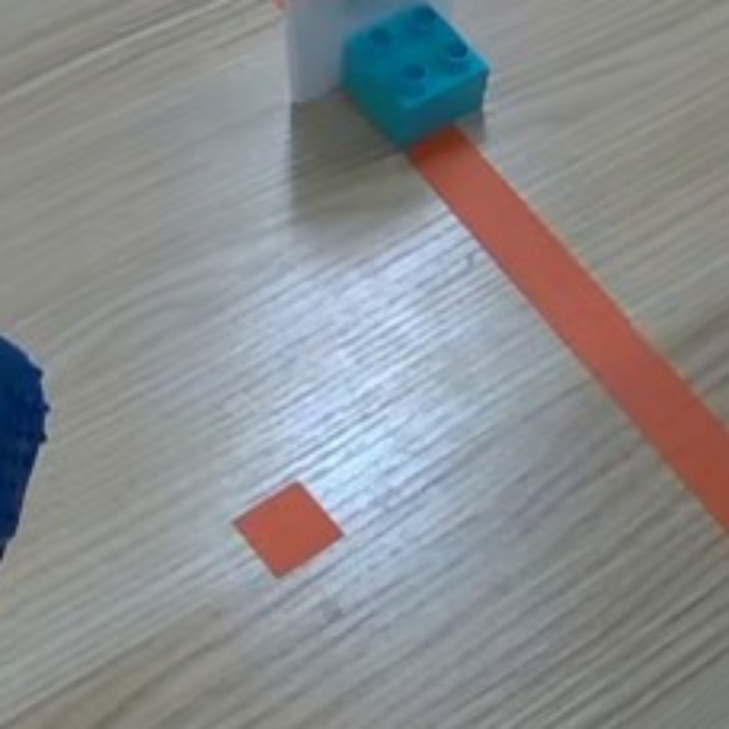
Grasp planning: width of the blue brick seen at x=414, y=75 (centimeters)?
3.6 cm

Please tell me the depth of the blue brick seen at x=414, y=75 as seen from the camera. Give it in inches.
14.2 in

